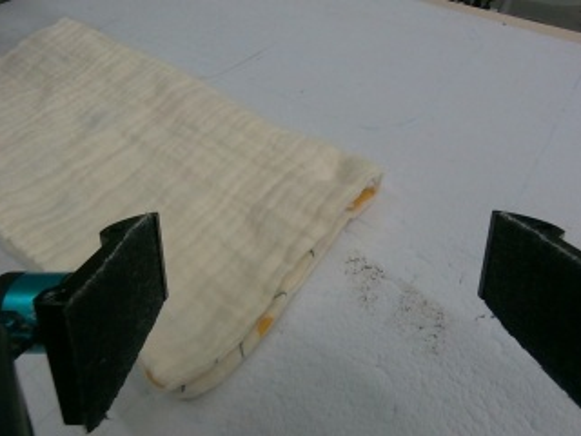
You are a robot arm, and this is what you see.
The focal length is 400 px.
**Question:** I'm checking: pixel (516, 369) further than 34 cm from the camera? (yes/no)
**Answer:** No

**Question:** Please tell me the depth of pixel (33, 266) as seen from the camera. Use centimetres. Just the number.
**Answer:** 17.5

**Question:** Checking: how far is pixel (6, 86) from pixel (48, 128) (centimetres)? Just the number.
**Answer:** 7.0

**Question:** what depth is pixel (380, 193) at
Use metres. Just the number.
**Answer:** 0.205

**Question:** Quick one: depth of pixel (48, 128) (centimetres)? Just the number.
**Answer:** 24.2

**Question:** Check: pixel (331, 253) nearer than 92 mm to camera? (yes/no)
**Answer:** No

